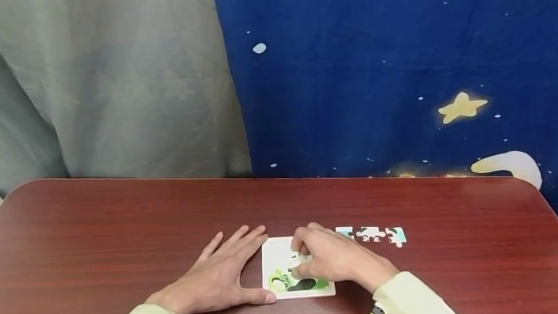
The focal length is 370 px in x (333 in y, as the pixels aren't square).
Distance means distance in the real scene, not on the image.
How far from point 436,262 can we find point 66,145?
2.183ft

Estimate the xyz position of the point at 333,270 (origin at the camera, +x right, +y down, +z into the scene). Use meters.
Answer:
(0.072, 0.163, 0.499)

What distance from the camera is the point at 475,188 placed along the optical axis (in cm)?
71.7

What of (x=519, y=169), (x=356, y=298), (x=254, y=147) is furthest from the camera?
(x=519, y=169)

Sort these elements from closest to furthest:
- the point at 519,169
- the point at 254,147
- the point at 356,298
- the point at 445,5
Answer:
the point at 445,5
the point at 356,298
the point at 254,147
the point at 519,169

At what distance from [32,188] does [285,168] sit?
17.89 inches

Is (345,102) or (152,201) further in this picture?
(152,201)

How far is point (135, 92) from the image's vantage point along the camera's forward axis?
580 mm

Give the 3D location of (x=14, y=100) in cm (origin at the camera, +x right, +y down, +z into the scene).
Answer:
(-46.2, -11.3, 69.0)

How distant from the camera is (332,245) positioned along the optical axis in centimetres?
52.0

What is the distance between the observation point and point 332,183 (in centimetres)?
73.6

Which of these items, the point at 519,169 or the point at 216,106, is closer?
the point at 216,106

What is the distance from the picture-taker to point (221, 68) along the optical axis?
1.769 feet

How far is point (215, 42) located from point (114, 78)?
178mm

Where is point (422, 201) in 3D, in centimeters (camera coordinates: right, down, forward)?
(27.1, 9.3, 69.8)

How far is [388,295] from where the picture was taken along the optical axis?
44.5cm

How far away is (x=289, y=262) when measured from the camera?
60.7 cm

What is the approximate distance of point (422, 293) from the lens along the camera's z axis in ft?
1.444

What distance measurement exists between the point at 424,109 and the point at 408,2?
0.209 metres

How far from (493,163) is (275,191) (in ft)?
1.454

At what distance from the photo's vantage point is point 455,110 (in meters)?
0.587

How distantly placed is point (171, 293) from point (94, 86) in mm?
348
